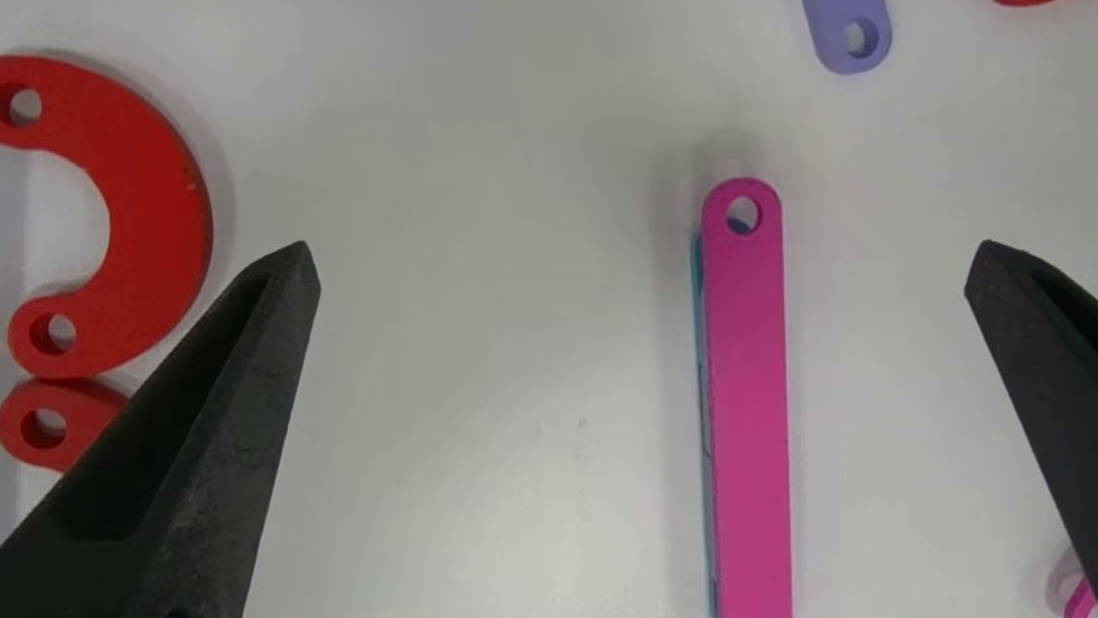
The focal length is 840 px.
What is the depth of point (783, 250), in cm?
22.6
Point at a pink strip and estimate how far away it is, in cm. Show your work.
Position in the image: (741, 256)
Edge pixels: (710, 425), (786, 423)
Size in the image = √((786 - 710)² + (425 - 423)²) = 76 px
Real size ≈ 2.0 cm
Depth = focal length · real size / size in the image = 840 · 2.0 / 76 = 22.1 cm
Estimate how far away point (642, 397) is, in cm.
22.3
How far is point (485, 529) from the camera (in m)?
0.22
